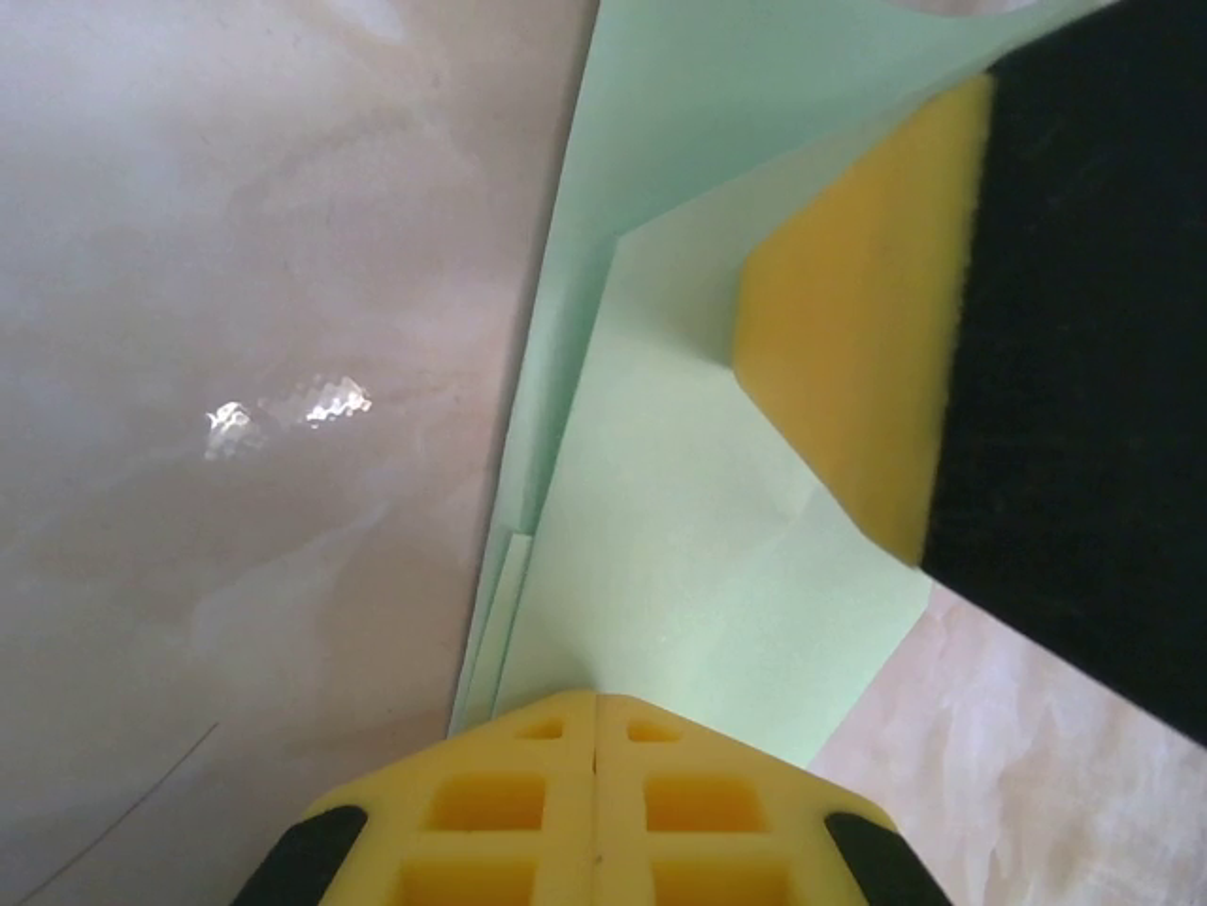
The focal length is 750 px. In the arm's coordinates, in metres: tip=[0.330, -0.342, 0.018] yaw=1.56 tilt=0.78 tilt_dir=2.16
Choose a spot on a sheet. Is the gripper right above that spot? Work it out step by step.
Sheet: pixel (698, 548)
Spot straight below the gripper: (582, 722)
Gap right in the image ≈ 0.020 m
Gap up in the image ≈ 0.021 m
Image right, in the arm's axes = (cos(yaw), sin(yaw)) = (cos(1.56), sin(1.56)) = (0.011, 1.000)
Image up, in the arm's axes = (-sin(yaw), cos(yaw)) = (-1.000, 0.011)
Move = gap right × image right + gap up × image up = 0.020 × (0.011, 1.000) + 0.021 × (-1.000, 0.011) = (-0.021, 0.020) m
New position = tip + move = (0.330, -0.342) + (-0.021, 0.020) = (0.309, -0.322) m
Distance to move = √((-0.021)² + 0.020²) = 0.029 m
Lined up (within 0.02 m)? 0.029 ≥ 0.02, so no
